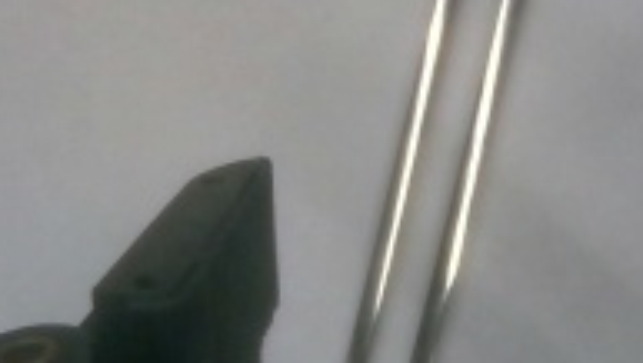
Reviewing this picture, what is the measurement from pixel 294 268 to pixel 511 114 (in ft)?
0.209

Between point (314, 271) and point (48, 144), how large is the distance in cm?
7.3

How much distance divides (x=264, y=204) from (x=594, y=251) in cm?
9.4

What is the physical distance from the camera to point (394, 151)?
0.175m

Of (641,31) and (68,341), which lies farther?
(641,31)

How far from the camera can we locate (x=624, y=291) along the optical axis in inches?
6.24

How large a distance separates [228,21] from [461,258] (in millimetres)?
85

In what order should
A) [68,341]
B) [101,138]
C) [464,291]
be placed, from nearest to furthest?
[68,341] < [464,291] < [101,138]

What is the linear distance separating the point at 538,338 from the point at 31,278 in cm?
11.7

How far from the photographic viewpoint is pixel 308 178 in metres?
0.176

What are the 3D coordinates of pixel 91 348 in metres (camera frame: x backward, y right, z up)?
(-0.071, -0.021, -0.015)

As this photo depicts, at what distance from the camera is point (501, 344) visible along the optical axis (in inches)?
6.28

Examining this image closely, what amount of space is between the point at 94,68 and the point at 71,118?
0.55 inches

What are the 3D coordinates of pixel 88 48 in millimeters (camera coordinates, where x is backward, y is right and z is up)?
(-193, -58, 34)

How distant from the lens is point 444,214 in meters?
0.169

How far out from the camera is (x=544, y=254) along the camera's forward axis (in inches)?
6.43

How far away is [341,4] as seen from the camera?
0.187 metres

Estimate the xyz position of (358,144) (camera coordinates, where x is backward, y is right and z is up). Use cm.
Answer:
(-17.6, 0.9, 0.9)

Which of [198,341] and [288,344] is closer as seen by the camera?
[198,341]

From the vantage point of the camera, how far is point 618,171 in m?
0.166

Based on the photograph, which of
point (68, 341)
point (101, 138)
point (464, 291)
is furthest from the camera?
point (101, 138)

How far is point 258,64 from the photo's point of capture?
185 millimetres
